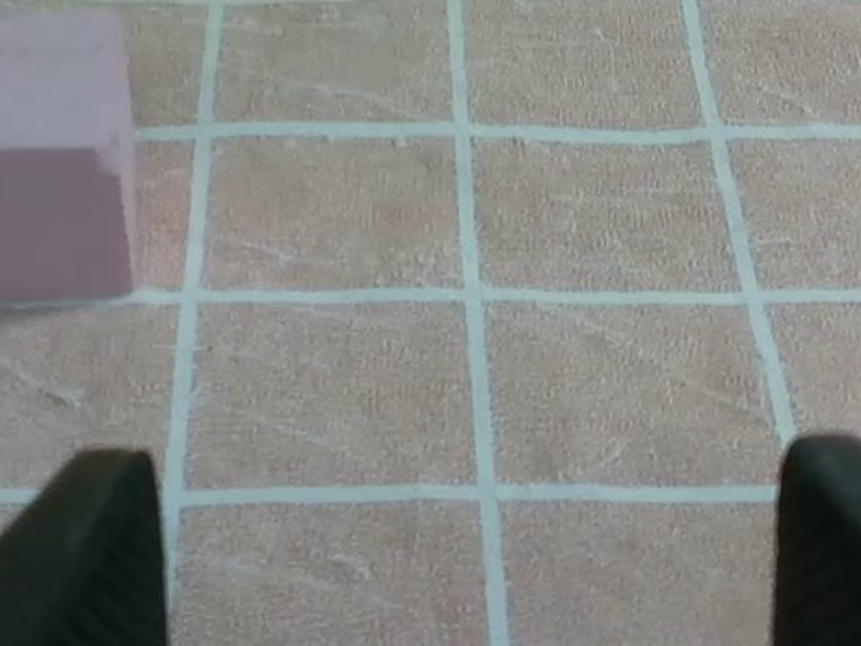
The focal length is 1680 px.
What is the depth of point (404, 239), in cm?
29.6
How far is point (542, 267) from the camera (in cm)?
29.2
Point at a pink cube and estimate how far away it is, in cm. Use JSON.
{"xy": [19, 79], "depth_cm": 27.2}
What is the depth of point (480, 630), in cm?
24.0
